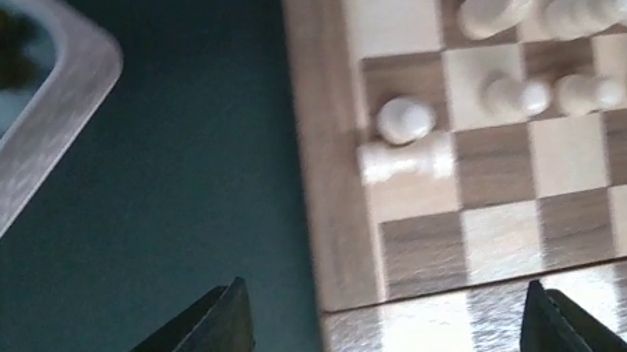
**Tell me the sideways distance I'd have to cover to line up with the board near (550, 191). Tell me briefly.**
6.1cm to the right, roughly.

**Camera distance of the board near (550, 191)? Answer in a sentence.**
The depth is 20.6cm.

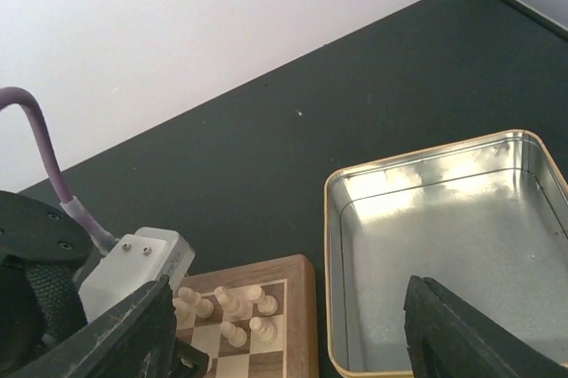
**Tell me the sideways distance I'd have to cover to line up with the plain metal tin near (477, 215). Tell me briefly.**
17.3cm to the right, roughly.

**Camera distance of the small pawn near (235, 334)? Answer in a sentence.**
The depth is 32.2cm.

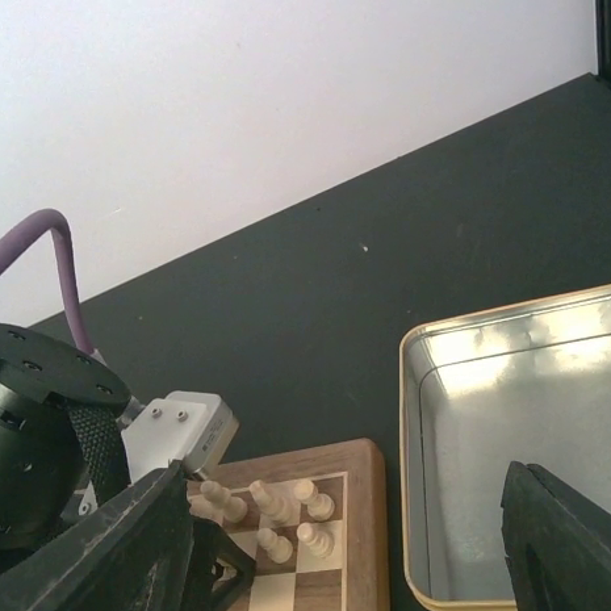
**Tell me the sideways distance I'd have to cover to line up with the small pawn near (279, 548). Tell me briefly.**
3.8cm to the left, roughly.

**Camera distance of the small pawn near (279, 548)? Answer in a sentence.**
The depth is 31.8cm.

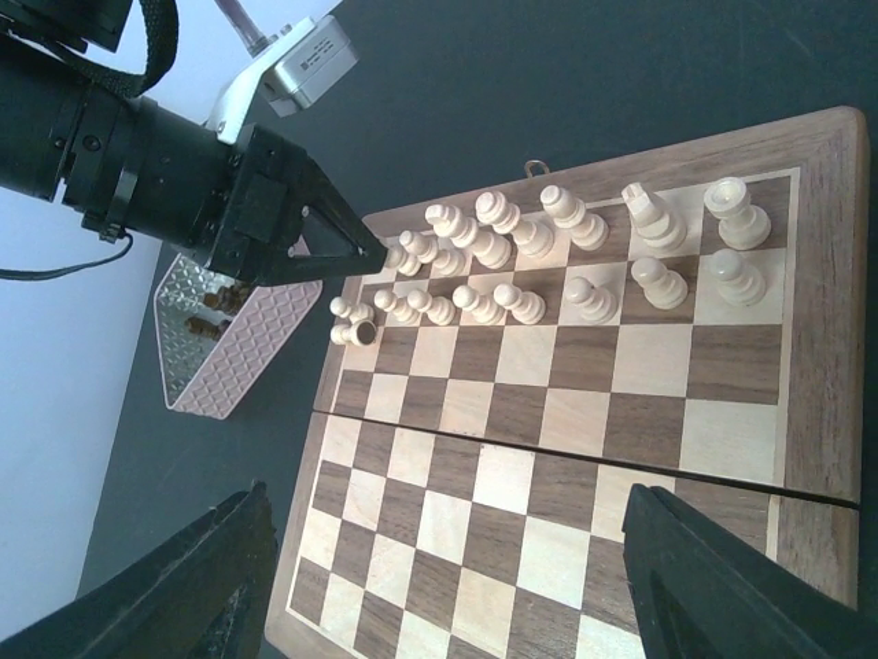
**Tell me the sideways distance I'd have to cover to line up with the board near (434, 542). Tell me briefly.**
0.5cm to the left, roughly.

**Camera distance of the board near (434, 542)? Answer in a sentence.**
The depth is 26.5cm.

